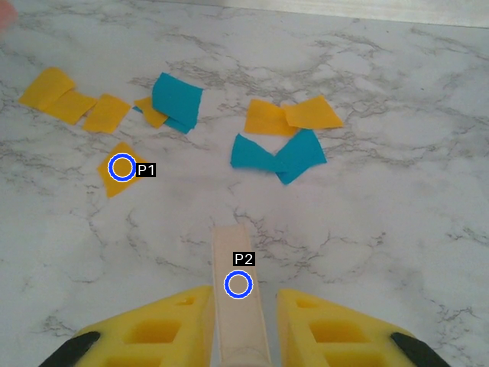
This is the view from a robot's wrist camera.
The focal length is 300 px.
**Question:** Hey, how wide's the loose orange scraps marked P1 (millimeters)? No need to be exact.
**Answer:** ~47 millimeters

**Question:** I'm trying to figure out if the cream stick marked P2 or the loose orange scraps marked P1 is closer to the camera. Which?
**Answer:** the cream stick

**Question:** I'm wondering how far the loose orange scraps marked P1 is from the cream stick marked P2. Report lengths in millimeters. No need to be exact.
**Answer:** ~259 millimeters

